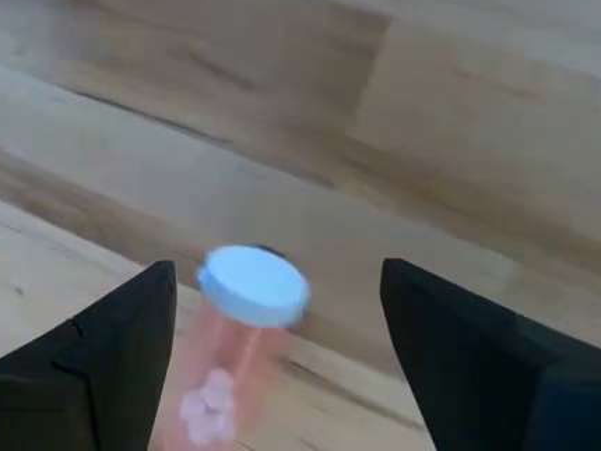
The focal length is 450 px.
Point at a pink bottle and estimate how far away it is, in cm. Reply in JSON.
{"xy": [253, 284], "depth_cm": 12.3}
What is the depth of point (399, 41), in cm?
10.7
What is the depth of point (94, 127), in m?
0.137
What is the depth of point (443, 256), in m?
0.115
